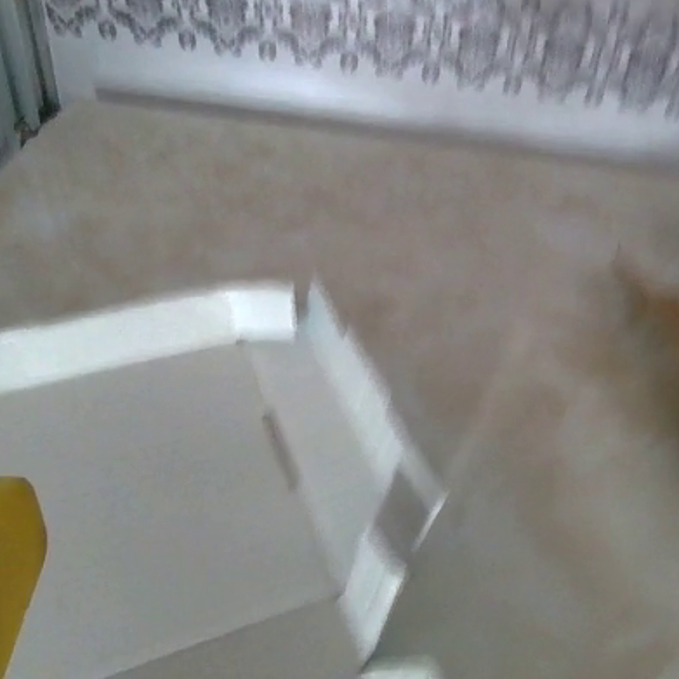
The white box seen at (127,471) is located 20.3 centimetres from the end effector's fingertips.
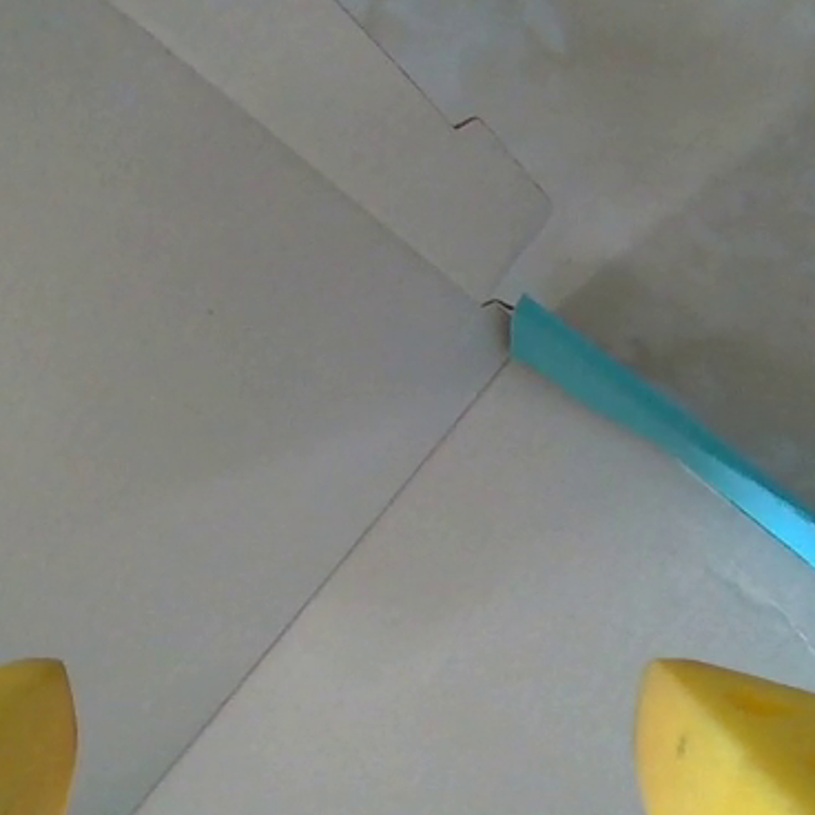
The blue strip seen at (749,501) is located 12.7 centimetres from the end effector's fingertips.
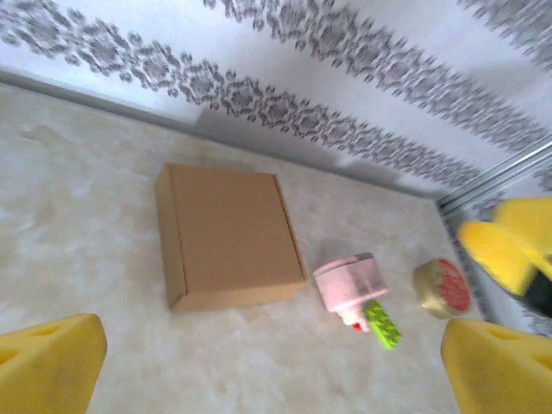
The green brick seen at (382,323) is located 43.8 centimetres from the end effector's fingertips.
